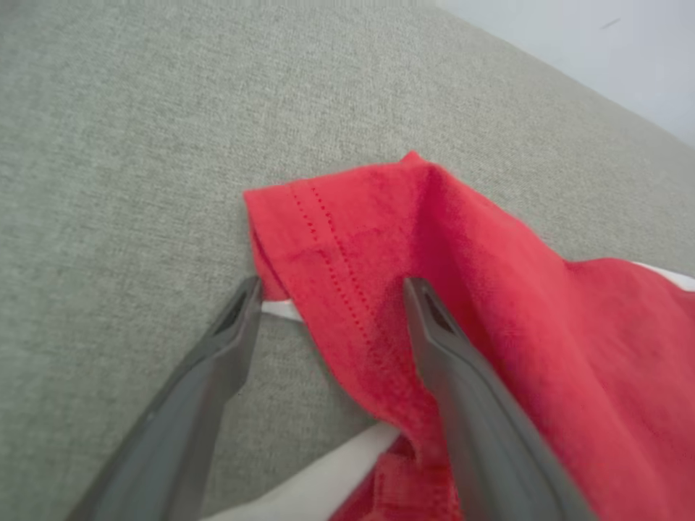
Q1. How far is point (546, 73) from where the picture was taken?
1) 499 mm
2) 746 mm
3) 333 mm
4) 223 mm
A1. 4)

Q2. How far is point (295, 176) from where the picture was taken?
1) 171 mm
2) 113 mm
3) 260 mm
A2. 2)

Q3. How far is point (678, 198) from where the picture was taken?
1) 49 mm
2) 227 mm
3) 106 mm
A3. 2)

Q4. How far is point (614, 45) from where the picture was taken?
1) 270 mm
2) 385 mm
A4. 2)

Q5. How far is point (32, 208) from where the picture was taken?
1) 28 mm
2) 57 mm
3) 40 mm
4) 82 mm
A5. 4)

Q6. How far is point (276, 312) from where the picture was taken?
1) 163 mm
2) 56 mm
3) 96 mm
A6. 3)

